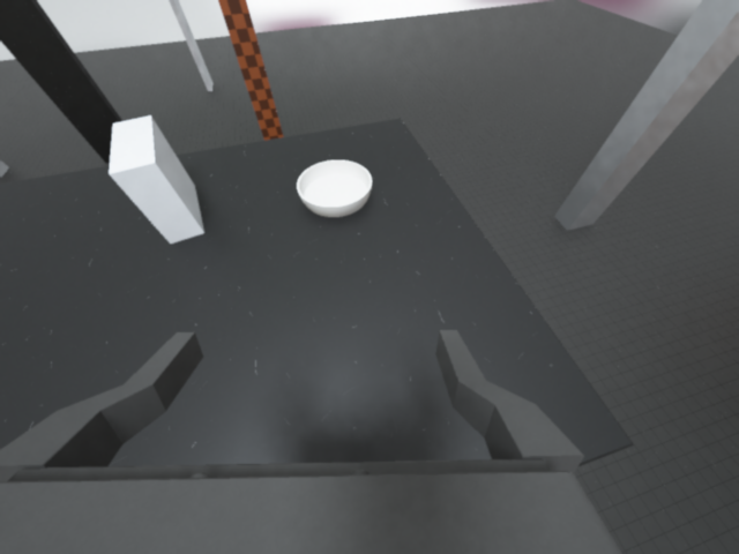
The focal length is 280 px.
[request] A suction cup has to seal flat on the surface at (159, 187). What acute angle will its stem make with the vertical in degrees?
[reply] 90°
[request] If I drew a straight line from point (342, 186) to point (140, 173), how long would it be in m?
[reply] 0.24 metres
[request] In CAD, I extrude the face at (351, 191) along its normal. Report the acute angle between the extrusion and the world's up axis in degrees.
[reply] 0°
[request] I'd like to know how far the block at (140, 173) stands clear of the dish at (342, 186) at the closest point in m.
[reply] 0.14 metres
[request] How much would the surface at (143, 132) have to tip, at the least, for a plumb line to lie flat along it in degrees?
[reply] 90°
